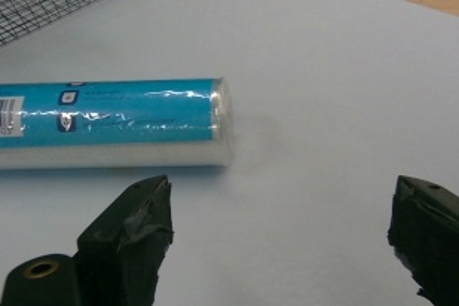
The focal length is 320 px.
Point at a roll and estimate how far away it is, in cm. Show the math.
Pixel: (89, 121)
Opposite edges: (84, 82), (86, 166)
Size in the image = √((86 − 84)² + (166 − 82)²) = 84 px
Physical size ≈ 5.4 cm
Depth = focal length × physical size / size in the image = 320 × 5.4 / 84 = 20.6 cm
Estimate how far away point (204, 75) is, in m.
0.294
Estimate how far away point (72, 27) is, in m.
0.354
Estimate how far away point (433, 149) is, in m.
0.236
